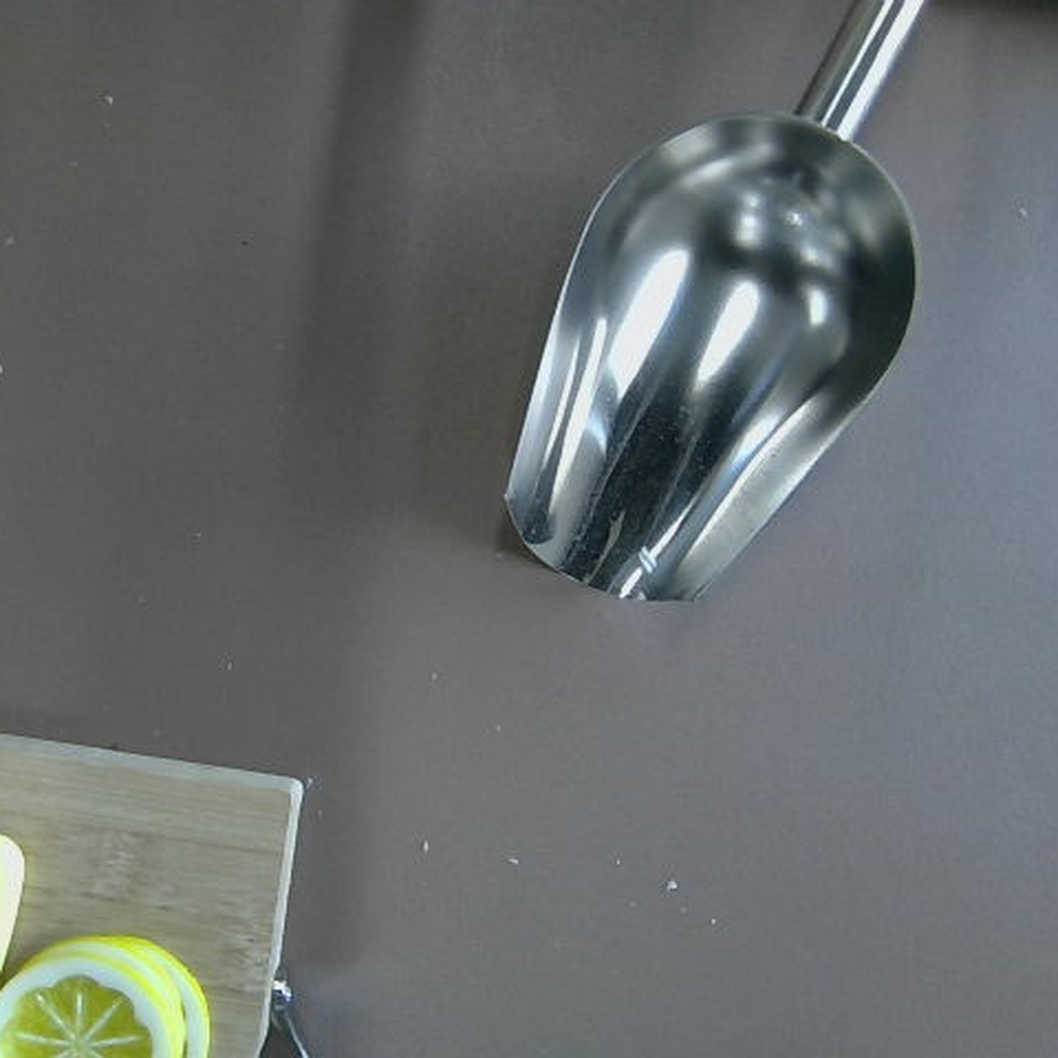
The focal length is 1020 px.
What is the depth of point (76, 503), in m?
0.336
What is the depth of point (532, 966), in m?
0.333
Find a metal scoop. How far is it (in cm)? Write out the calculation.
Position in the image: (730, 320)
Endpoints: (638, 597), (807, 91)
Apparent size = √((807 - 638)² + (597 - 91)²) = 533 px
Actual size ≈ 15.5 cm
Depth = focal length · actual size / apparent size = 1020 · 15.5 / 533 = 29.7 cm
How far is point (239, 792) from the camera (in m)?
0.320
